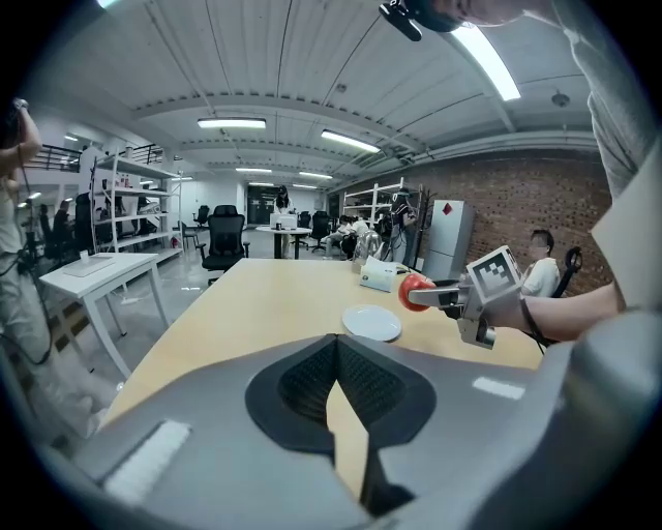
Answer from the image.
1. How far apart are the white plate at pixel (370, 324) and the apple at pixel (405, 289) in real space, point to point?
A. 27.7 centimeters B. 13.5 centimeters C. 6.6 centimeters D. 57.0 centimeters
B. 13.5 centimeters
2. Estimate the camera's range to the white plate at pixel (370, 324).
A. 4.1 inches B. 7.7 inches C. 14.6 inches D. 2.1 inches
C. 14.6 inches
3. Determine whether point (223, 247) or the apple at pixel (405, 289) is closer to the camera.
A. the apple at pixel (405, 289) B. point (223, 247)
A. the apple at pixel (405, 289)
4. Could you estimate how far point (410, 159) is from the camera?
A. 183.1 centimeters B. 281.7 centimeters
B. 281.7 centimeters
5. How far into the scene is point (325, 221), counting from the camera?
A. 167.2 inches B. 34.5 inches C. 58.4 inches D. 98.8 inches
A. 167.2 inches
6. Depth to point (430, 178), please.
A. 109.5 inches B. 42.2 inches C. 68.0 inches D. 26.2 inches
A. 109.5 inches
